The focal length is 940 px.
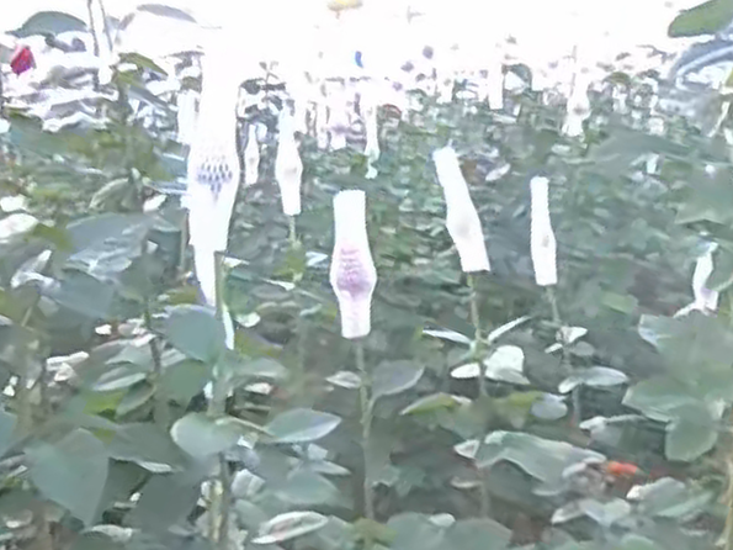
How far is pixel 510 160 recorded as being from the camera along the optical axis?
6.213 feet

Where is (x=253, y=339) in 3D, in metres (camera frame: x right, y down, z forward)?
(-0.116, 0.066, 0.955)

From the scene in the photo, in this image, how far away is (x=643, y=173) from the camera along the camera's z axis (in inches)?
73.49

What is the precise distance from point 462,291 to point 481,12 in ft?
2.041

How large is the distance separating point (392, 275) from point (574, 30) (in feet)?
2.158

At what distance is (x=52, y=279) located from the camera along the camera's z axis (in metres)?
0.430

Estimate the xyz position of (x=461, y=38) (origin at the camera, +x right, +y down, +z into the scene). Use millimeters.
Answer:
(218, -543, 2172)

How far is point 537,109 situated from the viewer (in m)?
1.903

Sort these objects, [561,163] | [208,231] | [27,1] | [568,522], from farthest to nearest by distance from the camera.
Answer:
[561,163]
[208,231]
[27,1]
[568,522]

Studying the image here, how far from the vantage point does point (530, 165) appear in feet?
6.257

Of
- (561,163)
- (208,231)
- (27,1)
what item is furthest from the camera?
(561,163)

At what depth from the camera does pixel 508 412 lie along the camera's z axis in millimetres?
860

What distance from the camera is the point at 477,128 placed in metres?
1.898

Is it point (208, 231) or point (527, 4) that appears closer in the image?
point (208, 231)

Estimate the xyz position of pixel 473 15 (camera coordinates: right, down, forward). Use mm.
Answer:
(235, -569, 2072)

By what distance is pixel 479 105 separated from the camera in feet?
6.290

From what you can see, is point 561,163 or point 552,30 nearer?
point 561,163

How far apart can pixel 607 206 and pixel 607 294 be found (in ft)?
0.618

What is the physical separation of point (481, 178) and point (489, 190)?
1.22 inches

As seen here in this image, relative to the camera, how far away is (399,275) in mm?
1964

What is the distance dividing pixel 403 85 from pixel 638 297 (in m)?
0.651

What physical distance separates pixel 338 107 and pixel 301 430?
136.0 centimetres
